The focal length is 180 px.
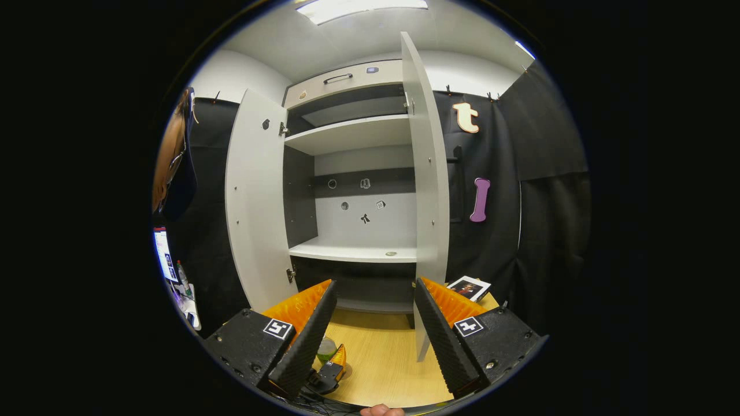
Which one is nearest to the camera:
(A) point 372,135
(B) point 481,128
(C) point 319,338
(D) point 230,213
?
(C) point 319,338

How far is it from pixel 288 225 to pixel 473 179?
38.14 inches

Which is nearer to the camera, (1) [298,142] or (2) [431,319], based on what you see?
(2) [431,319]

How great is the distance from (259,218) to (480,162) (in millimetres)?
1117

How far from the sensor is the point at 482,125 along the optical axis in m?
0.74

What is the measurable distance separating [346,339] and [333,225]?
566 millimetres

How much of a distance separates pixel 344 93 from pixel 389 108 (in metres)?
0.21

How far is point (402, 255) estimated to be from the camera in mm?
498

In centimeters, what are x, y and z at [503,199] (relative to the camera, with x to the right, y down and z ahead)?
(81.2, -15.4, 81.7)

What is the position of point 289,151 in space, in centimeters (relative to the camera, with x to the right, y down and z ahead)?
(-31.3, -31.0, 56.7)

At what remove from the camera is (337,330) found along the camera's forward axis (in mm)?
486

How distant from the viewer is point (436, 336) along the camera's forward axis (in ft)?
0.25

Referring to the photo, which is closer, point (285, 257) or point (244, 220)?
point (244, 220)

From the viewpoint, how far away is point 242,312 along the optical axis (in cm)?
6.6

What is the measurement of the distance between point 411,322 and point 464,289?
9.56 inches

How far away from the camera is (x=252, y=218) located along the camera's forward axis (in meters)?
0.42

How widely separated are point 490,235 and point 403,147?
783mm

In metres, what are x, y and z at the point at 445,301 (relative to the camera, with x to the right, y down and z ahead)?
(0.053, 0.064, 0.101)

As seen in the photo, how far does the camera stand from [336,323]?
20.79 inches

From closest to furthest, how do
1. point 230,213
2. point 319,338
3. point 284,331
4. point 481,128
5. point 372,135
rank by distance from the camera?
point 284,331
point 319,338
point 230,213
point 372,135
point 481,128

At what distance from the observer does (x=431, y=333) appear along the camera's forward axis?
88mm

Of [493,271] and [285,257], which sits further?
[493,271]

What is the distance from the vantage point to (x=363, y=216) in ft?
2.49
